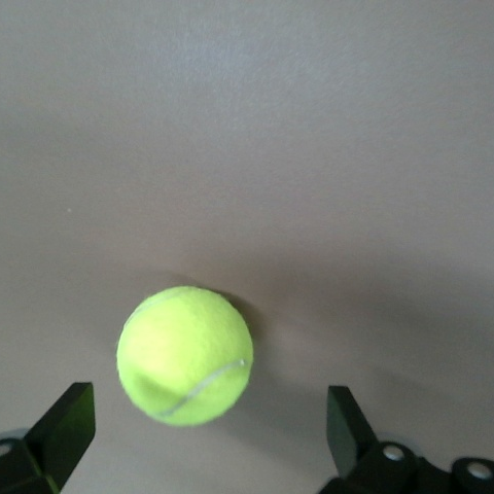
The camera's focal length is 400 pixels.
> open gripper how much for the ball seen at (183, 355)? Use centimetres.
About 5.9 cm, judging by the image.
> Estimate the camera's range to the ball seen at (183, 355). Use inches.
6.1 in.
